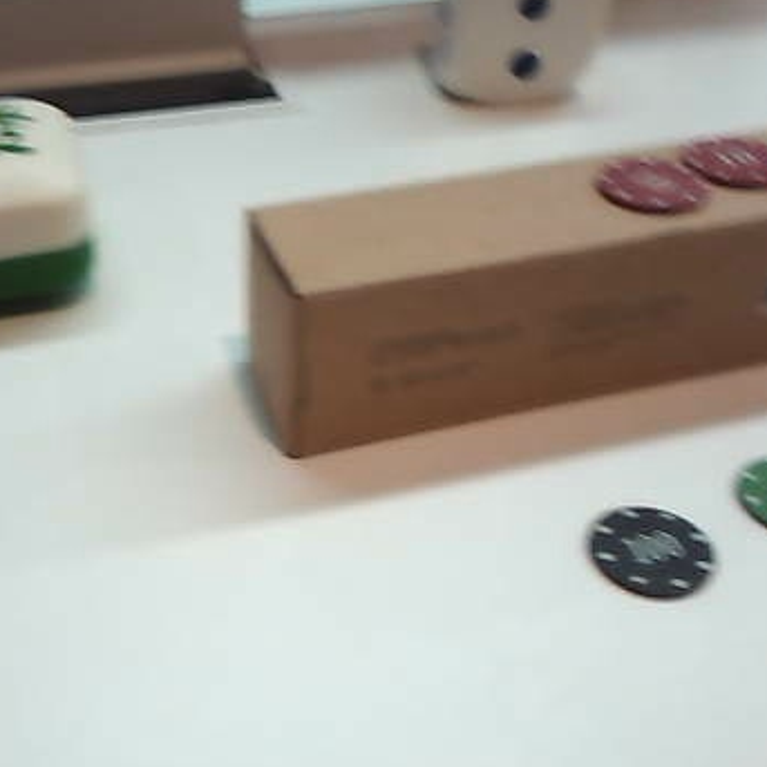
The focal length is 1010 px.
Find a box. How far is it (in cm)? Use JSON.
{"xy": [488, 296], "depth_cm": 34.0}
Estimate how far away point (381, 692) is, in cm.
28.9
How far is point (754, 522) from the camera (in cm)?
33.6
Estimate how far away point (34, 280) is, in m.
0.421
